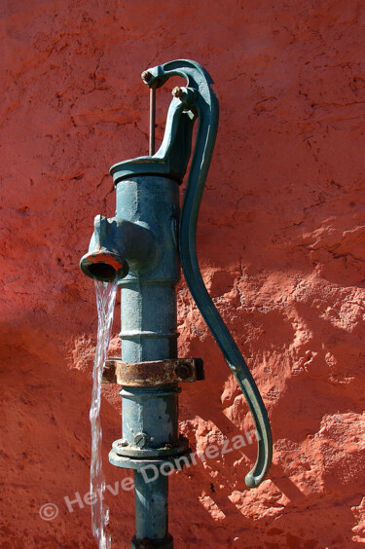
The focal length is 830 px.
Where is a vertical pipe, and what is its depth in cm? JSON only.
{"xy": [151, 507], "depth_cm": 133.5}
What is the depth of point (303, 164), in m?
1.63
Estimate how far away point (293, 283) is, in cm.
158.6
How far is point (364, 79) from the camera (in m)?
1.63
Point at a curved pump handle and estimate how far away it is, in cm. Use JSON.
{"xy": [189, 249], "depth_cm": 137.1}
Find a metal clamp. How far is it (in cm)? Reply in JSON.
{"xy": [153, 372], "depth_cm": 133.0}
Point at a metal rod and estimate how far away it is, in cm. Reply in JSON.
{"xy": [152, 121], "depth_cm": 146.4}
